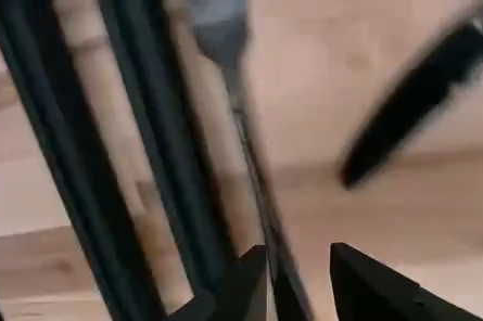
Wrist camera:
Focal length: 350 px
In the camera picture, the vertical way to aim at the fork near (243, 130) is up.
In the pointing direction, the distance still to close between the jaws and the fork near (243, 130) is 0.06 m.
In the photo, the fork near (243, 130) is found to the left of the gripper.
